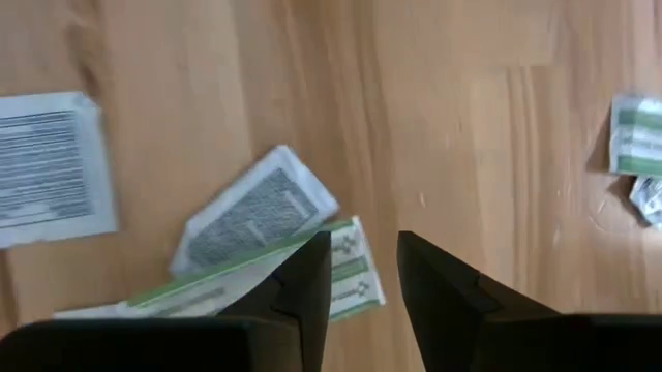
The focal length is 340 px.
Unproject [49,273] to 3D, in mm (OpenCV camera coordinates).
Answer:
(-103, 31, 118)

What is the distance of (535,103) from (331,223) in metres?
0.10

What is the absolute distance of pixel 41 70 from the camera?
11.4 cm

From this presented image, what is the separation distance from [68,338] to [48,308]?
115 mm

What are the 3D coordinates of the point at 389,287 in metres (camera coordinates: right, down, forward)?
(0.020, 0.040, 0.133)

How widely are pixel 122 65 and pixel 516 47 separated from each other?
15.0 cm

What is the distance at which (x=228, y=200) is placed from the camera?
0.12 metres

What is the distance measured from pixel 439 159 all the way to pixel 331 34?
6.3cm

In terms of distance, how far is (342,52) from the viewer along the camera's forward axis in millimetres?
126

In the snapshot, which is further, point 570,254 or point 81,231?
point 570,254

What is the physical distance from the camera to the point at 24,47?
4.45 inches

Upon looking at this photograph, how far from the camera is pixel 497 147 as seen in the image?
0.14 metres

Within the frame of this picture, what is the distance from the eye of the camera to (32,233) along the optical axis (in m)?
0.12

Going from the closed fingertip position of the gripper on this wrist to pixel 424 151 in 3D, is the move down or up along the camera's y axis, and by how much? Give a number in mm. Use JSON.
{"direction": "up", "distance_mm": 32}

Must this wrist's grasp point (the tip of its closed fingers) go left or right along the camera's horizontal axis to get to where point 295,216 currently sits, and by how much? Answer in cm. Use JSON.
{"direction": "left", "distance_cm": 2.7}

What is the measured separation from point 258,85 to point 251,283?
2.91 inches

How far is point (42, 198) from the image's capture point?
11.6 centimetres

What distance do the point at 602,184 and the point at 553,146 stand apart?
28 millimetres

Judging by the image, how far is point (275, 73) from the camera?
0.405 feet

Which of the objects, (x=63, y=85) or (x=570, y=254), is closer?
(x=63, y=85)

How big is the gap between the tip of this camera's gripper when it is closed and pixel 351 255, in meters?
0.02

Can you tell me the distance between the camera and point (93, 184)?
118mm

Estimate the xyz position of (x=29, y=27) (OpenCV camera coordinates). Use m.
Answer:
(-0.105, -0.054, 0.113)

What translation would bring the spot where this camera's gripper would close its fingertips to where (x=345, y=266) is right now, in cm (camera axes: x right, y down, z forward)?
(-0.8, 1.2, 2.1)
